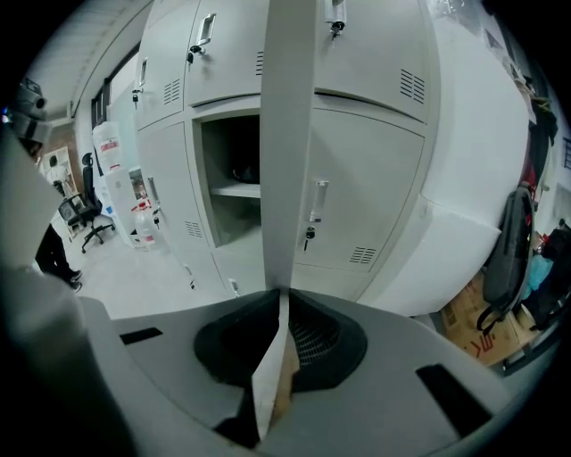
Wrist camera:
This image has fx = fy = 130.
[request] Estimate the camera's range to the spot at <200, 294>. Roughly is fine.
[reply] 30 inches, roughly.
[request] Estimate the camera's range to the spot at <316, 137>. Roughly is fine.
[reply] 9 inches, roughly.
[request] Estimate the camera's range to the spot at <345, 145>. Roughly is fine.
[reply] 9 inches, roughly.
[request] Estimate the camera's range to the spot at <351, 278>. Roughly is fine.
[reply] 17 inches, roughly.
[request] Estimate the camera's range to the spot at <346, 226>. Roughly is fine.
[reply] 13 inches, roughly.
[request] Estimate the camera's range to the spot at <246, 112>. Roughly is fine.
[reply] 9 inches, roughly.
